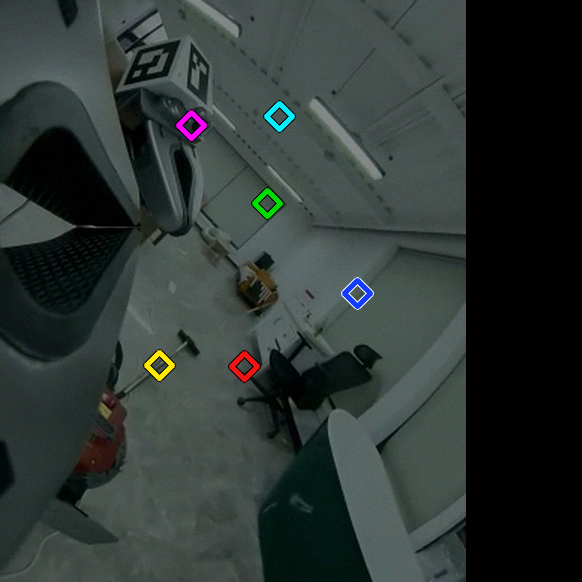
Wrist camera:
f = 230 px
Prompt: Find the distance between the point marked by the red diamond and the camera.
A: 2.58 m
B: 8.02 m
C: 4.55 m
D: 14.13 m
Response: A: 2.58 m

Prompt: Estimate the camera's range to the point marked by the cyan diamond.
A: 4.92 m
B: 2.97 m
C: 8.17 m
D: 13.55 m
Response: B: 2.97 m

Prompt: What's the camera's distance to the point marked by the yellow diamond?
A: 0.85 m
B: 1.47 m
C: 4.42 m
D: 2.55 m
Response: B: 1.47 m

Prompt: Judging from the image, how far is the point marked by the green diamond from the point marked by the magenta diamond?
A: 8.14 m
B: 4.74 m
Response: B: 4.74 m

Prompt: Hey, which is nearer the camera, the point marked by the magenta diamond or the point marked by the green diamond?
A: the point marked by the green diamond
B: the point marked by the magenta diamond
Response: B: the point marked by the magenta diamond

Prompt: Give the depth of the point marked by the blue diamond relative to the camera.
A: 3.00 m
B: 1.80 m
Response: A: 3.00 m

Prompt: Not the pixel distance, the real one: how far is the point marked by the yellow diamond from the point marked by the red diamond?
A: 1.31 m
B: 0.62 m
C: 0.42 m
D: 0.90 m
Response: A: 1.31 m

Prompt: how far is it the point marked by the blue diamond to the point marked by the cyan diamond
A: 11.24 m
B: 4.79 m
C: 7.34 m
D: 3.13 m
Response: D: 3.13 m

